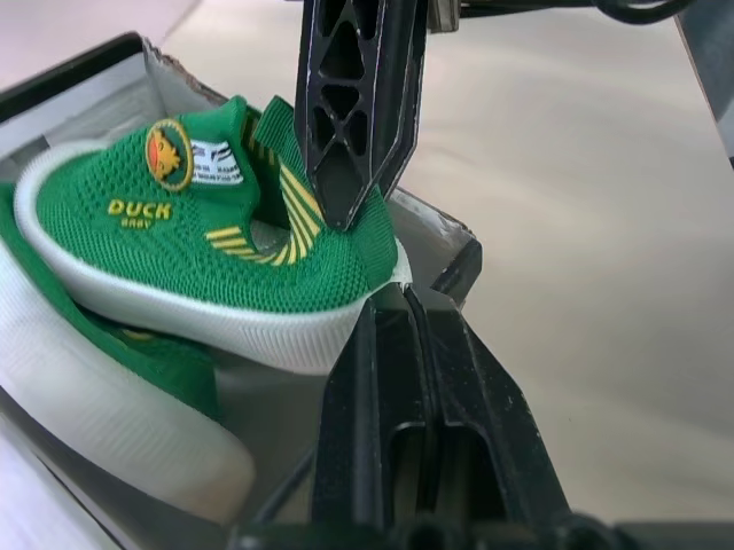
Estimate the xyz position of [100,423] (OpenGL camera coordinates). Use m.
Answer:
(-0.065, -0.036, -0.110)

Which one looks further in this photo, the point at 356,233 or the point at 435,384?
the point at 356,233

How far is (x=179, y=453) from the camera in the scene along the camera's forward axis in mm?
116

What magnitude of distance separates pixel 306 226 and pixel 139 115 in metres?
0.125

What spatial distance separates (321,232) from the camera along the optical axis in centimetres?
11.8

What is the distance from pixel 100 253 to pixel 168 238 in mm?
20

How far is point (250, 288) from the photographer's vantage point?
12.1 cm

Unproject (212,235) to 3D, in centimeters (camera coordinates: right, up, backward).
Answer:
(-4.6, 1.2, -13.5)

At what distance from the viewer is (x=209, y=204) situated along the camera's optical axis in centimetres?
14.4

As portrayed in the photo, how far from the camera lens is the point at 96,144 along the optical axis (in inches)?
6.21

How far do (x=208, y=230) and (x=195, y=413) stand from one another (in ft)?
0.174

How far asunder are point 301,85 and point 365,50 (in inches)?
0.77

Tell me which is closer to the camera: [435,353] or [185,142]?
[435,353]

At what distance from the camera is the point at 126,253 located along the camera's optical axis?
0.436ft

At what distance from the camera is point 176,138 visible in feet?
0.461

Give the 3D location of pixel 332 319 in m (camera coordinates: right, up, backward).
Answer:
(-0.009, -0.011, -0.112)

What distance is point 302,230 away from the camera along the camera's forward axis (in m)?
0.123

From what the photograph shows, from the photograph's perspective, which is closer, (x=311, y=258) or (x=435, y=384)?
(x=435, y=384)

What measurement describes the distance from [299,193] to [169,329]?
0.056m

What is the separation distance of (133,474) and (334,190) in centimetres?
8.6

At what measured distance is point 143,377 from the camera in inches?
5.07
